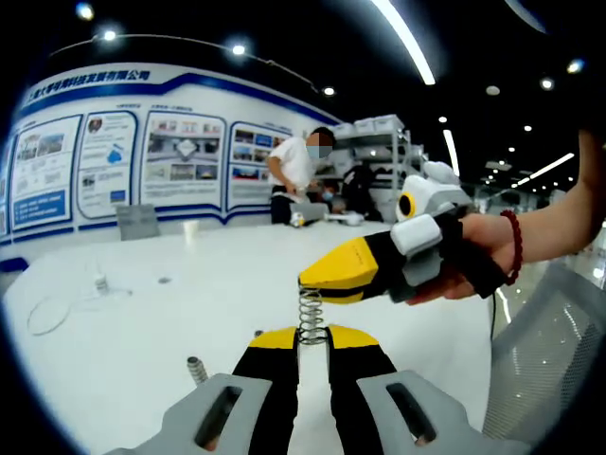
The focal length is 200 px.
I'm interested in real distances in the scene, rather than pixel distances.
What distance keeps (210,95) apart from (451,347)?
105.92 inches

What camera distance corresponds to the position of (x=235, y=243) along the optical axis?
2.585 feet

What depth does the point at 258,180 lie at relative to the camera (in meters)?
2.474

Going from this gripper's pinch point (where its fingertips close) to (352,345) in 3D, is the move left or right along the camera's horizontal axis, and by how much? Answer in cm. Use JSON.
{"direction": "right", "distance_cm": 1.7}

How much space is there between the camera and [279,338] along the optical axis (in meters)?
0.087

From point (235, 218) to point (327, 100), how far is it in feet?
8.876

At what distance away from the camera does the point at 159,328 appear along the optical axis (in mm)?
223

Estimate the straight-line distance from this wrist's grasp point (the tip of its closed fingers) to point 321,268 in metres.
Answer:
0.037

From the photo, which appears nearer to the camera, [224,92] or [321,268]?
[321,268]

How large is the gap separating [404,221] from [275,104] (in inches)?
115.81

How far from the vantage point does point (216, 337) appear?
23.7 cm

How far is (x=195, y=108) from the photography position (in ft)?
5.458

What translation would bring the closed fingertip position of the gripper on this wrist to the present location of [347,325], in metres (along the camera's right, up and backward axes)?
(0.059, -0.089, -0.175)

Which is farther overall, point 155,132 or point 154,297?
point 155,132

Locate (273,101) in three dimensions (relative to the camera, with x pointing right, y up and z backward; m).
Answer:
(-0.483, 1.829, -2.367)

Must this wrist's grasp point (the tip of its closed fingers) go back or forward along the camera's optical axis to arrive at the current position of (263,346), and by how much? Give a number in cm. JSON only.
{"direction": "back", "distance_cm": 3.5}

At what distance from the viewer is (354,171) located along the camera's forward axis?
7.849 feet

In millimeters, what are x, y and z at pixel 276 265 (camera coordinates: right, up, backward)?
(-87, -95, -560)

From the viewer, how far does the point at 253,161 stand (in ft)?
7.748

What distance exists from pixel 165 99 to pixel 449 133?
5.621 metres

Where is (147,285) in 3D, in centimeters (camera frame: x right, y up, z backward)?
(-36.8, -12.3, -34.1)

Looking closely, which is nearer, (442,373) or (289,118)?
(442,373)

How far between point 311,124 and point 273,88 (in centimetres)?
89.3

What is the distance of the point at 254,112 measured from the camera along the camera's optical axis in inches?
86.81

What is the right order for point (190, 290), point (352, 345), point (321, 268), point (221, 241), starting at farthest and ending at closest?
point (221, 241) > point (190, 290) > point (321, 268) > point (352, 345)

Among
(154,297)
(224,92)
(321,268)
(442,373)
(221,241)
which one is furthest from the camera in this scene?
(224,92)

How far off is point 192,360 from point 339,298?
14.1cm
